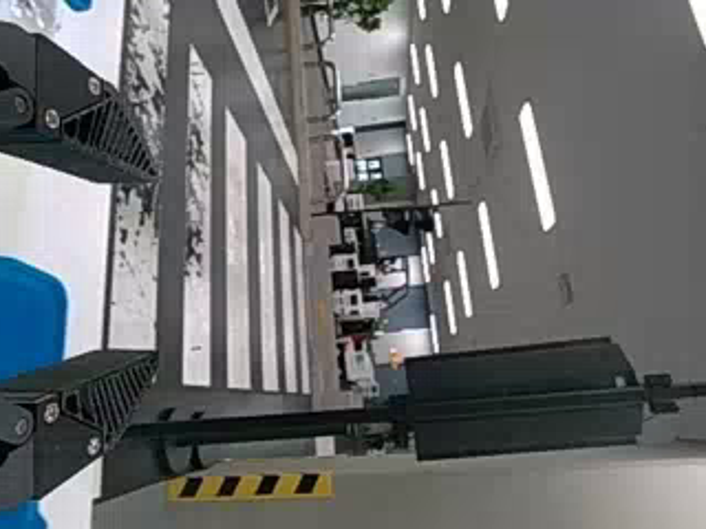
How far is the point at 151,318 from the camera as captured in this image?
7.375 feet

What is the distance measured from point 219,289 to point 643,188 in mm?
2764

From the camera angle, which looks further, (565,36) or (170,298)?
(565,36)

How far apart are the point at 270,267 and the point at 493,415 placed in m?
3.40

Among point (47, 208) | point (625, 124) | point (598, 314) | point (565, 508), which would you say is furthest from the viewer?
point (598, 314)

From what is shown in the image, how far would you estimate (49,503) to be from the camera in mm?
470

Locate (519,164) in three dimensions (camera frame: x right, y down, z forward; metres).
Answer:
(1.628, -0.990, 4.842)

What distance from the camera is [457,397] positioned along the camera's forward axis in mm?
1625

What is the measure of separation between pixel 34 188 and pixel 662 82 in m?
3.27

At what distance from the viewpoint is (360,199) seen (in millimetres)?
7512

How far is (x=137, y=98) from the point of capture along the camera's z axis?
7.651ft

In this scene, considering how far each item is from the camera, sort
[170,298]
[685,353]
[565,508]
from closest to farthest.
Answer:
[565,508]
[170,298]
[685,353]

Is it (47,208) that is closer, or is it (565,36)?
(47,208)

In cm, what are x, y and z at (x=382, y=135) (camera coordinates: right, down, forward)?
(45.3, -202.2, 755.1)

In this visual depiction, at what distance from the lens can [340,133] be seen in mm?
7619

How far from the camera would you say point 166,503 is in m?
2.18

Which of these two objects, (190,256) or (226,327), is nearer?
(190,256)

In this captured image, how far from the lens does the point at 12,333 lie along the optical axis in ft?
1.30

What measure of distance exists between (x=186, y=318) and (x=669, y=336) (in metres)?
2.77

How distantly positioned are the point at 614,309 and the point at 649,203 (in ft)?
2.62

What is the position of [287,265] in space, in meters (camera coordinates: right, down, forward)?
(-0.764, 0.013, 5.540)

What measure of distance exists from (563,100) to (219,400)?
346.7cm

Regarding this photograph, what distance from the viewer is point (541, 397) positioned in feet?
5.19
